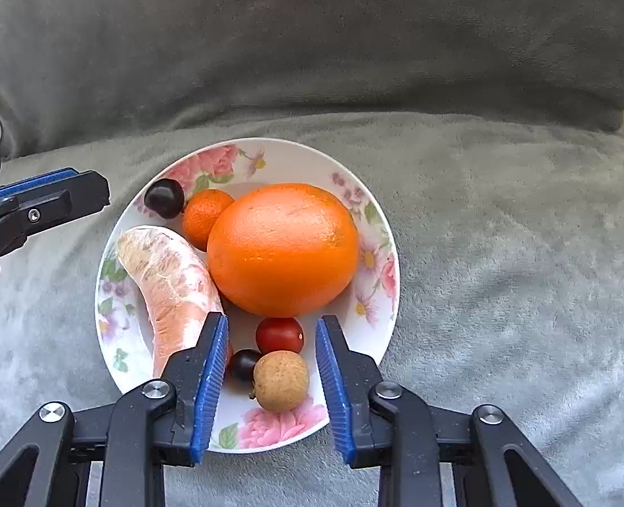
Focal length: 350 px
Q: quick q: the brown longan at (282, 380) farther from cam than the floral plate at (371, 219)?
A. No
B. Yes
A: A
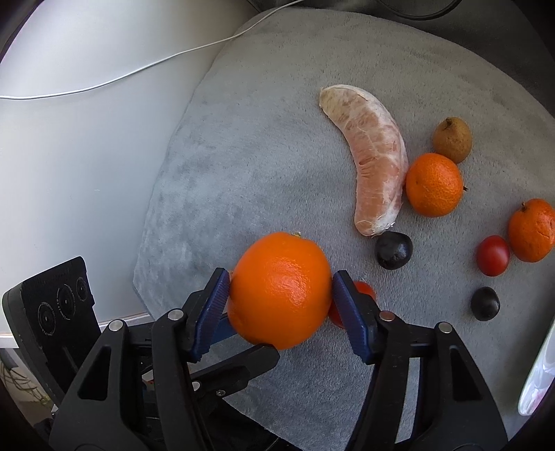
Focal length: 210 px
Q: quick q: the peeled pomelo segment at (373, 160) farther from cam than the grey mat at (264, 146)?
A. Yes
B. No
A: B
